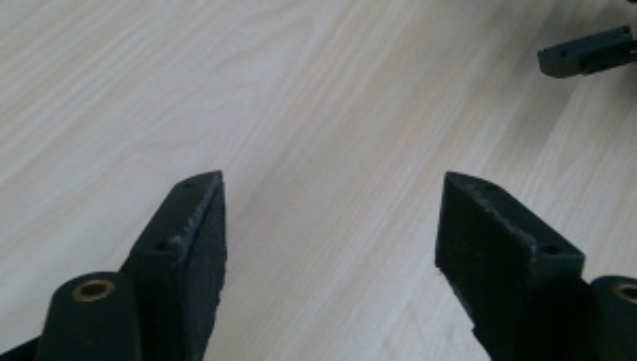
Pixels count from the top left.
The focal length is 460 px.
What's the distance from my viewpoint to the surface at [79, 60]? Roughly 0.232 m from the viewpoint.
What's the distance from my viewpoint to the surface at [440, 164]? Roughly 0.257 m from the viewpoint.
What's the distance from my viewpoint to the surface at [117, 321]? Roughly 0.060 m from the viewpoint.
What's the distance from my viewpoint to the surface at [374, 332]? Roughly 0.217 m from the viewpoint.
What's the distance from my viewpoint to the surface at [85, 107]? Roughly 0.224 m from the viewpoint.
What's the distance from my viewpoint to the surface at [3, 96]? Roughly 0.216 m from the viewpoint.
